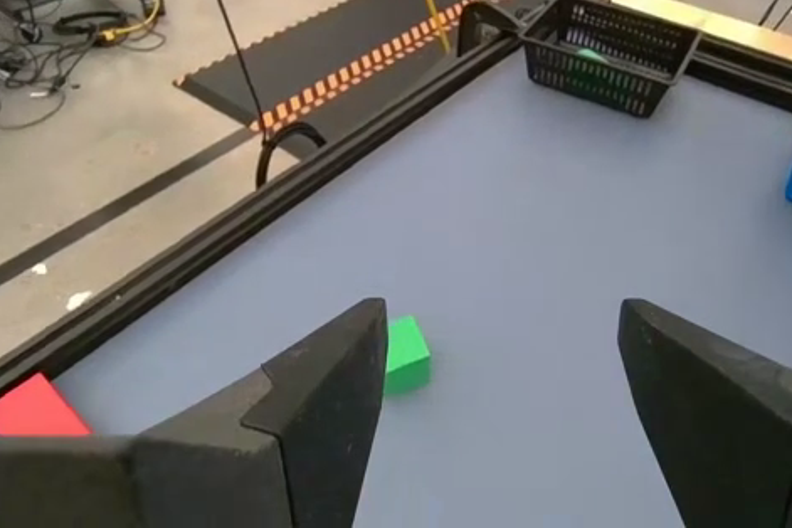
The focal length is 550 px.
Splitting the image down the middle and listing items per half, on which half's list, left or right, does the red bar near (32,411) appear? left
To grab the green block near (409,352) from the side while staying clear of the red bar near (32,411), approach from its left or right side, camera's view? right
